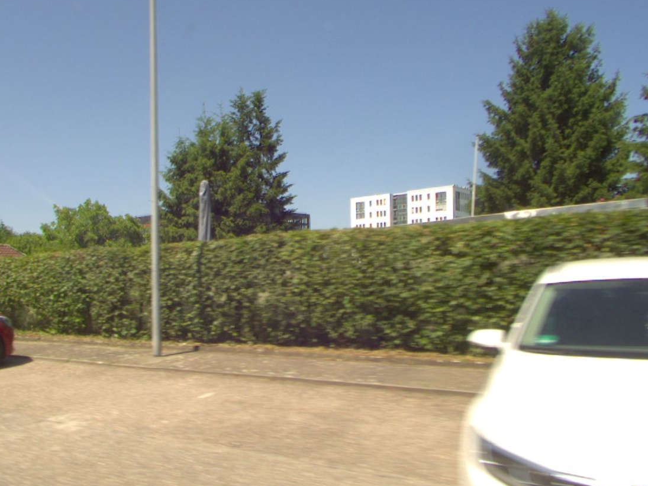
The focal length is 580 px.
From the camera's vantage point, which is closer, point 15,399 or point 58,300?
point 15,399

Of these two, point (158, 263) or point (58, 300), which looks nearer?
point (158, 263)

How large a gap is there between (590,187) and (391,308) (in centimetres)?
1929

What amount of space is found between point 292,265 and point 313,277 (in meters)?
0.42

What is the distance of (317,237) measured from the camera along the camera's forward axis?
9.57 meters

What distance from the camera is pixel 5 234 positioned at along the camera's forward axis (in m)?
28.5

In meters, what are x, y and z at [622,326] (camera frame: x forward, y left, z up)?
(5.10, -2.41, -0.67)

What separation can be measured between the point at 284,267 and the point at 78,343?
4.92 metres

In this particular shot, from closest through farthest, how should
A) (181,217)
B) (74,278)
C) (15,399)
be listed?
(15,399), (74,278), (181,217)

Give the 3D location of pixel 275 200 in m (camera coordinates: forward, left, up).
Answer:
(39.63, 3.36, 2.76)

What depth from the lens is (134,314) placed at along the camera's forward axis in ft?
36.8

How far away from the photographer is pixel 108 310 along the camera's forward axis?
1132cm

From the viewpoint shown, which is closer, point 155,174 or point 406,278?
point 406,278

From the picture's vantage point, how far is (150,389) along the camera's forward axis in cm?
701

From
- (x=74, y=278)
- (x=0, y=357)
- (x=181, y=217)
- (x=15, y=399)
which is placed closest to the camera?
(x=15, y=399)

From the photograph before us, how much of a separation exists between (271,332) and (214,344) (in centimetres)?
113

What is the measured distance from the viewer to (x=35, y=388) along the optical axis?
7.15 metres

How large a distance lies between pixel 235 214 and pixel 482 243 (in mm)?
24044

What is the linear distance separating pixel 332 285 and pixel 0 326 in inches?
214

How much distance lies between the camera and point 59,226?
158 ft

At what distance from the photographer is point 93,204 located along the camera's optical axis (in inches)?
1801

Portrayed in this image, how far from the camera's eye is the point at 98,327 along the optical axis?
516 inches

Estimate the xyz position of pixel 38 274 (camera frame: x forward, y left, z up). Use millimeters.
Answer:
(12124, 6288, -652)
